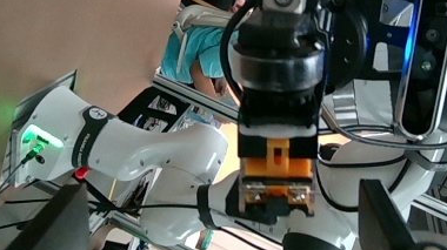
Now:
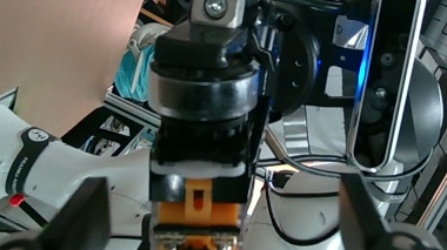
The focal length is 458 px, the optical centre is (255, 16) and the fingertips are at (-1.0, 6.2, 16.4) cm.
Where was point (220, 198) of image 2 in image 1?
[296, 155]
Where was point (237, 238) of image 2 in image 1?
[309, 188]
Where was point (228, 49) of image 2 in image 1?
[298, 32]
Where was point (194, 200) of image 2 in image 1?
[274, 156]
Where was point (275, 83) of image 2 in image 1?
[330, 60]
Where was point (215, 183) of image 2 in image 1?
[291, 142]
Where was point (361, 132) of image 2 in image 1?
[408, 102]
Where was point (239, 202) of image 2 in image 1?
[311, 158]
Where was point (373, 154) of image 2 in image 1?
[420, 121]
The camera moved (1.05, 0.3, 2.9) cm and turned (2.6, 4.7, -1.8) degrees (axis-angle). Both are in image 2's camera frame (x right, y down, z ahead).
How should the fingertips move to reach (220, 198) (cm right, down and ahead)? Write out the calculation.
Match in image 1: (296, 155)
Lens distortion: small
Corrected for the turn = (296, 155) rotated by (-2.6, -4.7, 1.8) degrees = (254, 178)
Shift in x = 254 - 220 = 34 px
Pixels from centre = 254 - 255 = -1 px
Depth = (focal length * move right - pixels from centre * move ahead) / shift = (458 * 1.05 - (-1) * 2.9) / 34 = (480.9 - (-2.9)) / 34 = 483.8 / 34 = 14.2 cm
Right of the camera = (x - centre x) * depth / focal length = (220 - 255) * 14.2 / 458 = -1.1 cm
Down from the camera = (y - centre y) * depth / focal length = (198 - 16) * 14.2 / 458 = 5.6 cm
From the fingertips = (right, down, depth) - fingertips = (-1.1, 5.6, 14.2) - (-1.0, 6.2, 16.4) = (-0.1, -0.6, -2.2) cm
Between the fingers? yes
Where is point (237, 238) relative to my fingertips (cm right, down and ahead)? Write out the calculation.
Match in image 1: (309, 188)
Lens distortion: small
Corrected for the turn = (309, 188) rotated by (-2.6, -4.7, 1.8) degrees = (266, 212)
Shift in x = 266 - 237 = 29 px
Pixels from centre = 266 - 255 = 11 px
Depth = (focal length * move right - pixels from centre * move ahead) / shift = (458 * 1.05 - 11 * 2.9) / 29 = (480.9 - 31.9) / 29 = 449 / 29 = 15.5 cm
Right of the camera = (x - centre x) * depth / focal length = (237 - 255) * 15.5 / 458 = -0.6 cm
Down from the camera = (y - centre y) * depth / focal length = (238 - 16) * 15.5 / 458 = 7.5 cm
From the fingertips = (right, down, depth) - fingertips = (-0.6, 7.5, 15.5) - (-1.0, 6.2, 16.4) = (0.4, 1.3, -0.9) cm
Between the fingers? maybe
